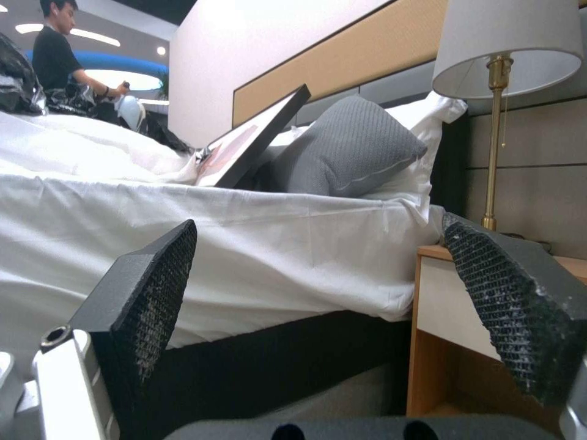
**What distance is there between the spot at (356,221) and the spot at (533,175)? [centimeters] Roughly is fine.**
Estimated: 53 centimeters.

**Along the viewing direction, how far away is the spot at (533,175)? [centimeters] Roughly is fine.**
Around 82 centimeters.

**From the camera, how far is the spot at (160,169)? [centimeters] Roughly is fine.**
It's about 92 centimeters away.

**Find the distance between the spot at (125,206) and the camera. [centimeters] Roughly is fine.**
The camera is 47 centimeters from the spot at (125,206).

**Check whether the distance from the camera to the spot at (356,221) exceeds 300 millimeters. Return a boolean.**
True

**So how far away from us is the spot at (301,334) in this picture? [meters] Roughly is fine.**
Somewhere near 0.67 meters.

